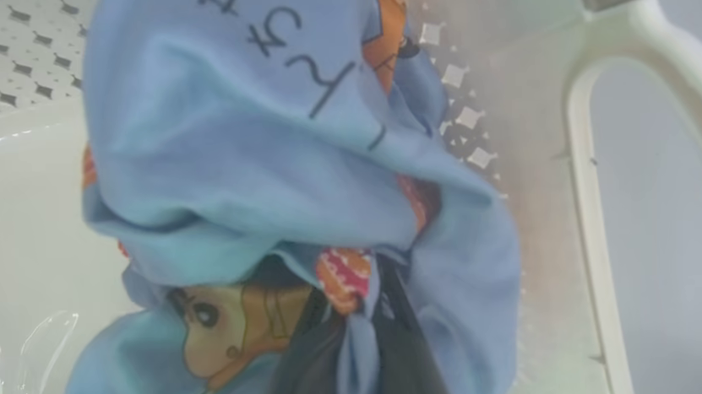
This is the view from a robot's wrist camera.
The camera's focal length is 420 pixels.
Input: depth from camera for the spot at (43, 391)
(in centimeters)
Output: The depth is 19.3 centimeters.
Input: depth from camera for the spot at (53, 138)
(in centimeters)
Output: The depth is 18.3 centimeters.
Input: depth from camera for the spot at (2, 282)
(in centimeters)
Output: The depth is 18.5 centimeters.
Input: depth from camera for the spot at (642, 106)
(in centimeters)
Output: The depth is 26.8 centimeters.
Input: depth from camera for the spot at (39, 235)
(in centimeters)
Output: The depth is 18.7 centimeters.
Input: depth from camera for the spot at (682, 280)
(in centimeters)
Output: The depth is 28.6 centimeters.
